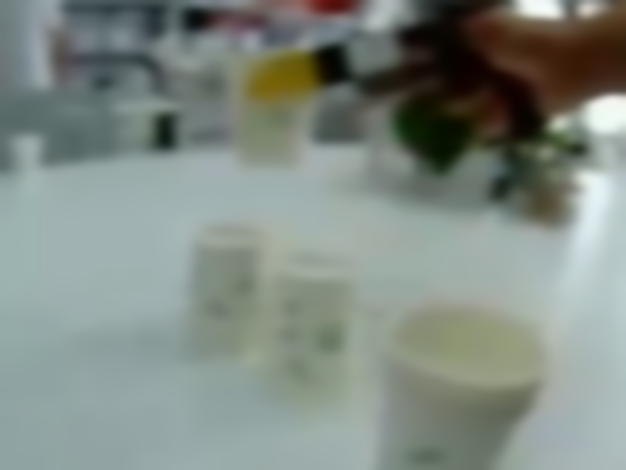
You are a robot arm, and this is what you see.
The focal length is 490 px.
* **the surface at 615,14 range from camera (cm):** 26.4
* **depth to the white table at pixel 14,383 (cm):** 28.5
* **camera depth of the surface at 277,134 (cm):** 33.8
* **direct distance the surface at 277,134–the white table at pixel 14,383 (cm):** 25.4
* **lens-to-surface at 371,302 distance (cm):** 46.2
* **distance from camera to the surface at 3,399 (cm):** 26.6
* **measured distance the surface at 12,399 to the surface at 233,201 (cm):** 53.7
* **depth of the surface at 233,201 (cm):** 77.6
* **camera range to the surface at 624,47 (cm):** 26.1
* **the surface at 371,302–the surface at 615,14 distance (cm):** 33.1
